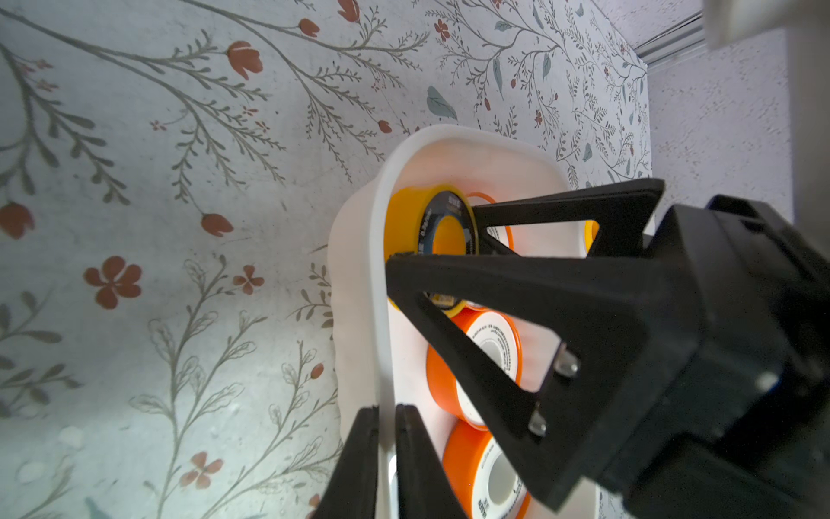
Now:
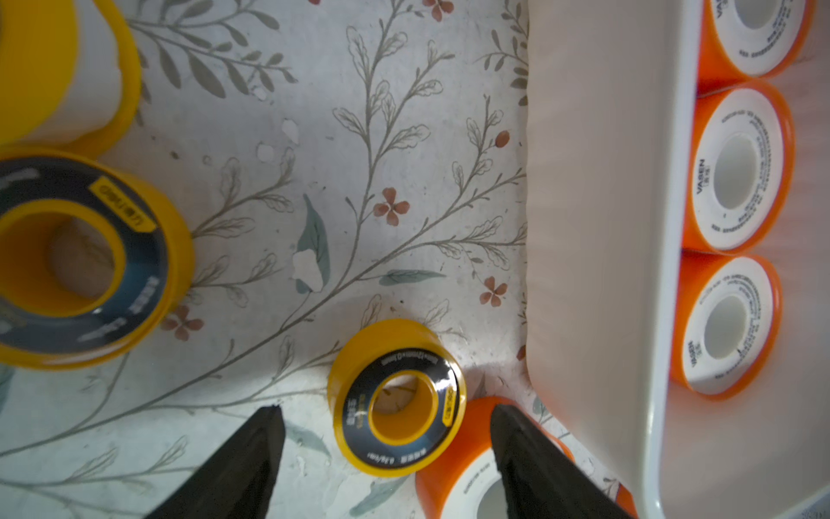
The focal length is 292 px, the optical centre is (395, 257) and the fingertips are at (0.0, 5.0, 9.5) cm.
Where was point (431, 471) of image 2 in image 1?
out of view
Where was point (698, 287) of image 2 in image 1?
[479, 454]
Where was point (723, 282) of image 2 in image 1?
[494, 447]
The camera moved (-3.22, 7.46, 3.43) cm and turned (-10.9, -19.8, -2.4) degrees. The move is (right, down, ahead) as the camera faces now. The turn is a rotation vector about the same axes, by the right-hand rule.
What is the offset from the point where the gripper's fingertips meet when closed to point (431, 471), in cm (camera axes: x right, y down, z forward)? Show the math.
Match in image 1: out of view, so can't triangulate
Depth by eye ≈ 12.5 cm
Right of the camera ≈ 1.6 cm
Down from the camera ≈ 8.6 cm
Offset = (right, down, depth) − fingertips = (1.6, 8.6, 12.5) − (0.0, 5.0, 9.5) = (1.6, 3.6, 3.0) cm
Between the fingers? no
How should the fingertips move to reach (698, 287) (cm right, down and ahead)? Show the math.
Match in image 1: (479, 454)
Lens distortion: small, but non-square pixels can throw off triangulation
Depth by eye ≈ 13.5 cm
Right of the camera ≈ 14.2 cm
Down from the camera ≈ 1.3 cm
Offset = (right, down, depth) − fingertips = (14.2, 1.3, 13.5) − (0.0, 5.0, 9.5) = (14.2, -3.7, 4.0) cm
Between the fingers? no
